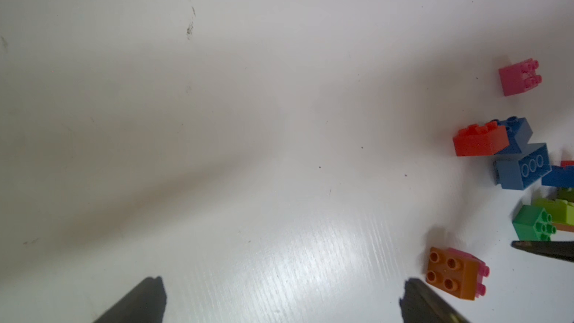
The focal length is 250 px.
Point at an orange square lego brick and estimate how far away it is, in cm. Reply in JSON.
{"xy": [451, 270], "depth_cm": 21.6}
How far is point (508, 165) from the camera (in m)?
0.26
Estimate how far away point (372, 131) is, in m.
0.21
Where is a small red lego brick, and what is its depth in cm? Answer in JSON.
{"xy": [479, 140], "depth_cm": 23.2}
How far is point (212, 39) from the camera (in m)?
0.17
